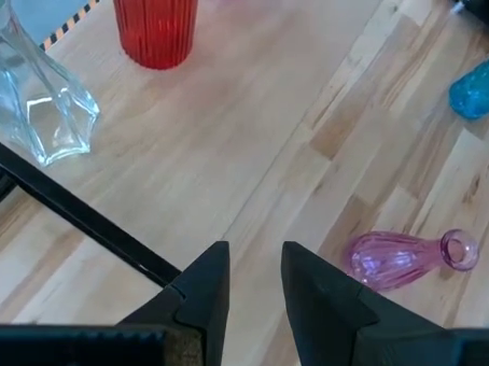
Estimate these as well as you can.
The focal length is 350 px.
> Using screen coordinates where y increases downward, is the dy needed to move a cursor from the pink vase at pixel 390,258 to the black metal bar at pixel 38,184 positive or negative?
negative
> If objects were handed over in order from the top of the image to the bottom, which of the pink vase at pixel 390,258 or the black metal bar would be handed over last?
the pink vase
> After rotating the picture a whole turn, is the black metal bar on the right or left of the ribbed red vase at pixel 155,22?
left
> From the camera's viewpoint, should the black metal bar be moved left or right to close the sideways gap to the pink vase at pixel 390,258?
right
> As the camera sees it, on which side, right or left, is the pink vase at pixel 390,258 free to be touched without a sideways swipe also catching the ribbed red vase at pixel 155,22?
right
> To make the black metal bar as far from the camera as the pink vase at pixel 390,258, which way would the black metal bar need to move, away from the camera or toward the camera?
away from the camera
